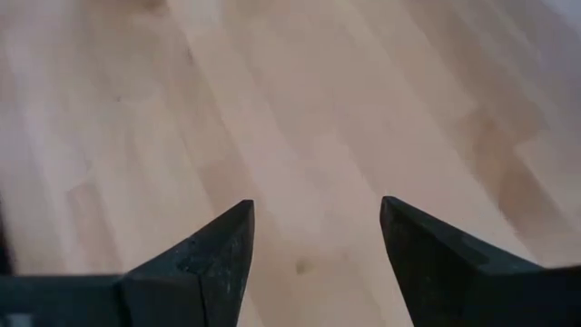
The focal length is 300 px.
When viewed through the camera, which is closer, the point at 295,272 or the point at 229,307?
the point at 229,307

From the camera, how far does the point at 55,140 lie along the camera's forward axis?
0.304 m

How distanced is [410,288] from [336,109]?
0.231 metres

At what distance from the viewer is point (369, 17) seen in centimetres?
32.5

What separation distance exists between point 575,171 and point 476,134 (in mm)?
92

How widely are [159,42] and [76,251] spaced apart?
232 mm

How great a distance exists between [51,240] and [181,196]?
0.424 feet

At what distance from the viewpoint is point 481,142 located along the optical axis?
28.2 centimetres

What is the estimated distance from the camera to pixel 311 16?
1.079 feet

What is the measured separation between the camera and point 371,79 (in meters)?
0.305

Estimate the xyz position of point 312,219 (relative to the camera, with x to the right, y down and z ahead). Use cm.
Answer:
(2.1, 5.0, 27.0)

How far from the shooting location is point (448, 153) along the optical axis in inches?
11.06

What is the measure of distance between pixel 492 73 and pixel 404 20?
4.23 inches

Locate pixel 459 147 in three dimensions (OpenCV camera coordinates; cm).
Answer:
(16.4, -1.7, 28.2)

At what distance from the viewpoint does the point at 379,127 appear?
29.1 centimetres

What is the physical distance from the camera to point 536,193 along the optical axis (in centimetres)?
26.7

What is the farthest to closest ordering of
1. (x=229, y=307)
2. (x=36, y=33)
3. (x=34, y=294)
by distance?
1. (x=36, y=33)
2. (x=229, y=307)
3. (x=34, y=294)

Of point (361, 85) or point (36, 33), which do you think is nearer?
point (361, 85)

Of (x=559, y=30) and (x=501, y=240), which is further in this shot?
(x=559, y=30)

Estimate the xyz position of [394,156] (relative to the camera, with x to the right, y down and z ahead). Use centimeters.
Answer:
(10.0, -0.8, 28.2)

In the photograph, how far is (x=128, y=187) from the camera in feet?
0.939

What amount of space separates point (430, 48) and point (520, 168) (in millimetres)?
149

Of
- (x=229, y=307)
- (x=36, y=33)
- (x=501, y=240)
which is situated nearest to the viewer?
(x=229, y=307)
